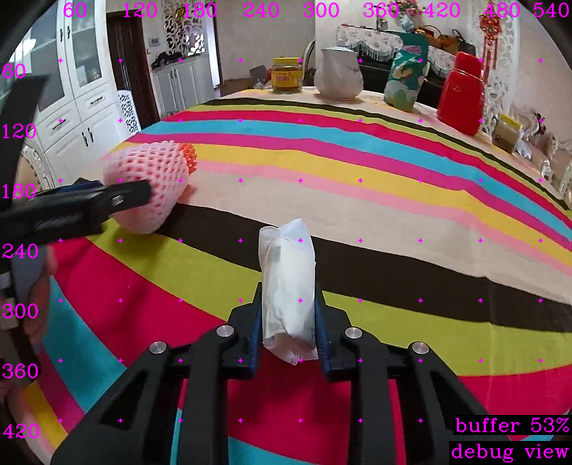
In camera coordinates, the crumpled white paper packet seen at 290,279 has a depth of 99 mm.
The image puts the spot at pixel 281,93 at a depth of 508 mm.
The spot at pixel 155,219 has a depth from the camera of 164 mm.
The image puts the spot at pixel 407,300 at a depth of 133 mm.
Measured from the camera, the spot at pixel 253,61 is 2809 mm away.
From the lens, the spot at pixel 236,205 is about 200 mm away.
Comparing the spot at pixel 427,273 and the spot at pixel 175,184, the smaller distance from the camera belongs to the spot at pixel 427,273.
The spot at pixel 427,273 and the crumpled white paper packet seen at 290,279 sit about 118 mm from each other.
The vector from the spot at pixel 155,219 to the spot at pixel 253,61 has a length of 3970 mm.
